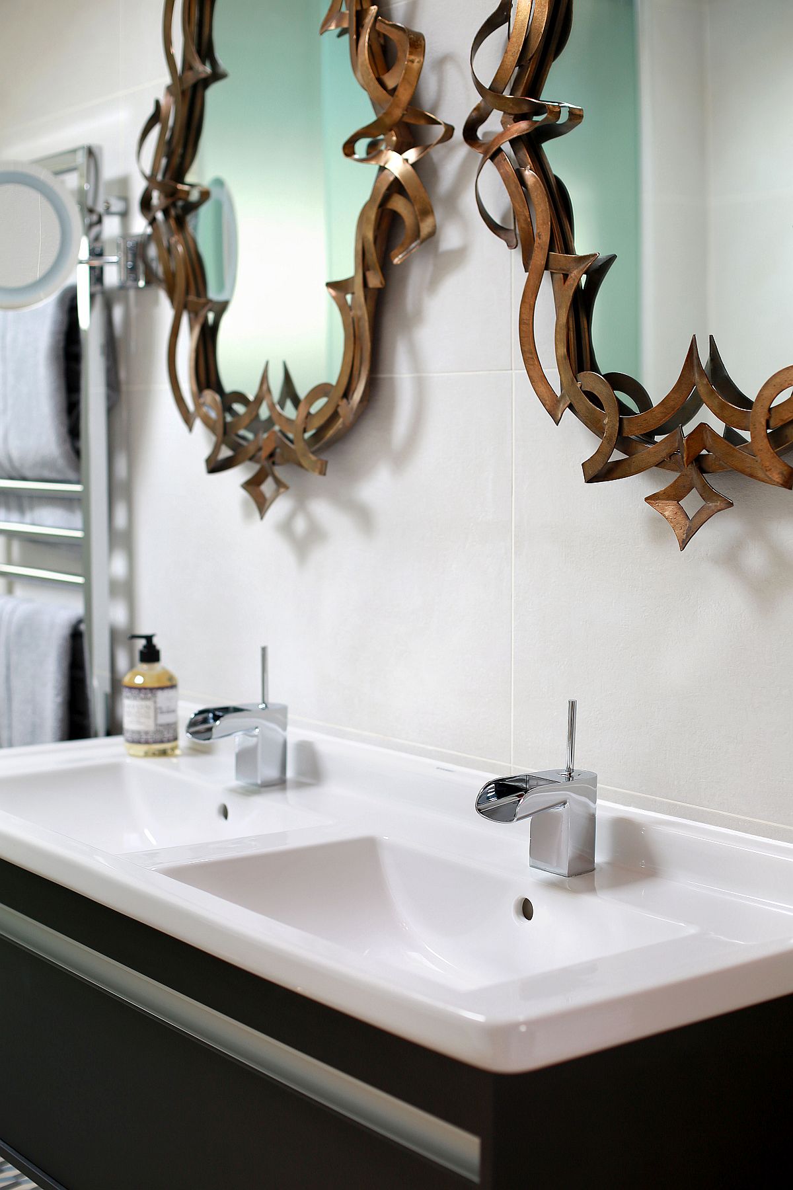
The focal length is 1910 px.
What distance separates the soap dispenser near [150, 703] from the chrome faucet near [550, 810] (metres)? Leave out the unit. 0.66
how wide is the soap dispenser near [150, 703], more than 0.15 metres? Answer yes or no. no
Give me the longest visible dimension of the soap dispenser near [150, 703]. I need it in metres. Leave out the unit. 0.15
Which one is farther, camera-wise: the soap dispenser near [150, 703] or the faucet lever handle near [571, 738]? soap dispenser
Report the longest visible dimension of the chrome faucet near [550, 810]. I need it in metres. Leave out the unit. 0.16
